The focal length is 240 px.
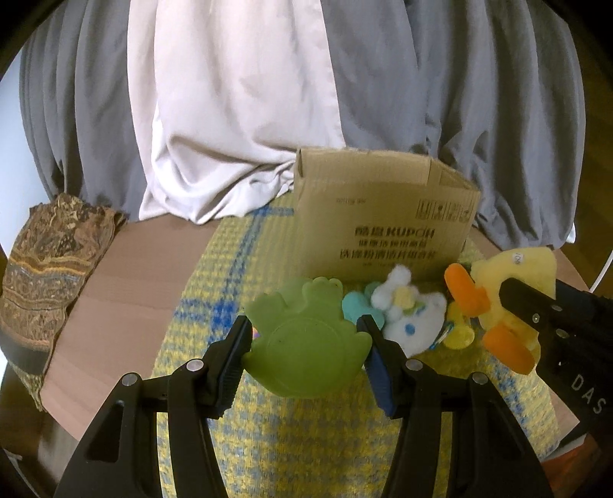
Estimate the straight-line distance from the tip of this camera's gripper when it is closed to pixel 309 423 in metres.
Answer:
0.136

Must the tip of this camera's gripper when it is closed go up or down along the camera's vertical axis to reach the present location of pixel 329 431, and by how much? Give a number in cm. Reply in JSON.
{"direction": "down", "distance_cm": 13.0}

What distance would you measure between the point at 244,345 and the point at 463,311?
12.7 centimetres

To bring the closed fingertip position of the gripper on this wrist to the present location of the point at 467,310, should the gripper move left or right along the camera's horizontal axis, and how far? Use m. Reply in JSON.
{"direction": "right", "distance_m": 0.100}

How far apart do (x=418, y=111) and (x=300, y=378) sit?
19.51 inches

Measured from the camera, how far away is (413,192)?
22.8 centimetres

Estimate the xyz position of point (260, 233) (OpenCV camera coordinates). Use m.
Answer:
(-0.080, -0.049, 0.426)

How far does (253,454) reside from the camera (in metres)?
0.160

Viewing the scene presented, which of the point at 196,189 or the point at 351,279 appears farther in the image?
the point at 196,189

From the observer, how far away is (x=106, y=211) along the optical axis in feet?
1.594

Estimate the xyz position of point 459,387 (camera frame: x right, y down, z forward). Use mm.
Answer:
(57, 46, 61)

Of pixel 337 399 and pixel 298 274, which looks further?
pixel 298 274

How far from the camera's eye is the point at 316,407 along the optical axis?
0.200 m

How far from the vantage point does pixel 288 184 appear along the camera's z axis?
54.0 centimetres

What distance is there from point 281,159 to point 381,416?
50.8cm

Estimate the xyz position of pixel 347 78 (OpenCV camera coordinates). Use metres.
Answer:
(0.091, -0.377, 0.372)

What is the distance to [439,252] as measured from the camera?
280mm

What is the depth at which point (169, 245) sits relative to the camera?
1.378ft

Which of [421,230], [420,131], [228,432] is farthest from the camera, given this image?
[420,131]

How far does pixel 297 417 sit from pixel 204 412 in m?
0.170

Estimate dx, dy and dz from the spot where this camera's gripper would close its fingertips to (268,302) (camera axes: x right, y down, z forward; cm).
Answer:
(-1.5, -1.5, -2.7)

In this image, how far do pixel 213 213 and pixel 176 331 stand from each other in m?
0.277

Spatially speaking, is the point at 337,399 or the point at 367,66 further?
the point at 367,66

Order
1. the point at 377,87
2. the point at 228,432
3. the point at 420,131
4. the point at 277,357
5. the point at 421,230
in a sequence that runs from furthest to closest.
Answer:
1. the point at 420,131
2. the point at 377,87
3. the point at 421,230
4. the point at 228,432
5. the point at 277,357

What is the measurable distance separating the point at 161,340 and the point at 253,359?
241 millimetres

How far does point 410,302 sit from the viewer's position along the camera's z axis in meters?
0.225

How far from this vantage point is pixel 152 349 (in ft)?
0.803
